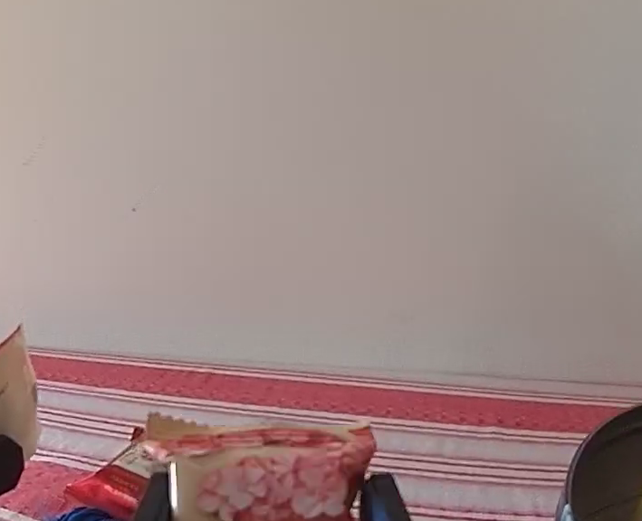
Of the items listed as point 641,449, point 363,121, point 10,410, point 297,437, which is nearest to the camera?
point 297,437

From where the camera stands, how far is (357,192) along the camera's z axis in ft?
1.387

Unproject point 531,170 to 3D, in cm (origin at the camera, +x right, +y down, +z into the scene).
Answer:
(16.1, -7.3, 40.3)

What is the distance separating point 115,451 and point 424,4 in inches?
15.19

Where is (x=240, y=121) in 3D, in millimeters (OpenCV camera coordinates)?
(-60, -109, 421)

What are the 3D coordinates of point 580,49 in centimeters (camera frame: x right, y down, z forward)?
(20.1, -17.0, 37.7)

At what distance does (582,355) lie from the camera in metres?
0.428

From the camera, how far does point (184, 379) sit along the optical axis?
1.449 ft

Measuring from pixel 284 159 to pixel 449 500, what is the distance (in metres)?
0.271

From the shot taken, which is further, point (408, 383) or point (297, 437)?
point (408, 383)

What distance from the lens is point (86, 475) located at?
29.5 centimetres

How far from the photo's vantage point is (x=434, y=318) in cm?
43.8

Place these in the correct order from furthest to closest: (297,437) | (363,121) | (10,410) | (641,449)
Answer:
1. (363,121)
2. (641,449)
3. (10,410)
4. (297,437)

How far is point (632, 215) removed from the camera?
1.308 feet

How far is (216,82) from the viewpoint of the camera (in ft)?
1.364

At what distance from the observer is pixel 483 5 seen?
380mm

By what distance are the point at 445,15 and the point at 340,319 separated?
25.5 centimetres

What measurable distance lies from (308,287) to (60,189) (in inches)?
9.24

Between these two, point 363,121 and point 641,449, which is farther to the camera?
point 363,121

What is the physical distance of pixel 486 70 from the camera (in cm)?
39.1

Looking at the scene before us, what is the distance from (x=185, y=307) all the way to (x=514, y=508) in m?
0.309

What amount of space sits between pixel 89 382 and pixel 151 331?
7.3 cm

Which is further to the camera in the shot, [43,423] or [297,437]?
[43,423]
